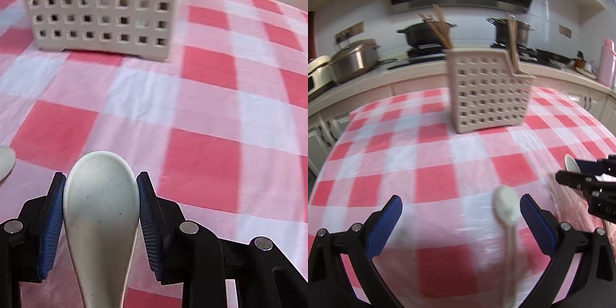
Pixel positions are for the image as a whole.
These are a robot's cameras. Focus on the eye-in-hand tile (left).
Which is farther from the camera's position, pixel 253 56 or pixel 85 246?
pixel 253 56

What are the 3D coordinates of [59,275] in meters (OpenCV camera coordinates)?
(-0.050, 0.071, 0.124)

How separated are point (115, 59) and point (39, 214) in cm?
18.4

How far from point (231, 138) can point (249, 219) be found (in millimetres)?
64

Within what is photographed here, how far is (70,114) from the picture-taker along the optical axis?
0.186 meters

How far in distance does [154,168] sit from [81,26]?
0.476 ft

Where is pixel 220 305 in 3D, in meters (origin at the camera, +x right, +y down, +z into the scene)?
(0.018, 0.037, 0.052)

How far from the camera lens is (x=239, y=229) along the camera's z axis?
5.89 inches

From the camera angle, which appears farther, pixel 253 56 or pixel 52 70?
pixel 253 56

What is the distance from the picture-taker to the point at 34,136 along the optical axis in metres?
0.172

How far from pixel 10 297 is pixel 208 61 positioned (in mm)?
247

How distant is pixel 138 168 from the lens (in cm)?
16.6

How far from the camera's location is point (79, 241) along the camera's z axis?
4.06 inches

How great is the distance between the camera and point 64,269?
126 millimetres

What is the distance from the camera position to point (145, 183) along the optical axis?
0.376ft

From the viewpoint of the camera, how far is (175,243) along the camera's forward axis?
0.261 feet

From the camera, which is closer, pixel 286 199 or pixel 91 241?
pixel 91 241
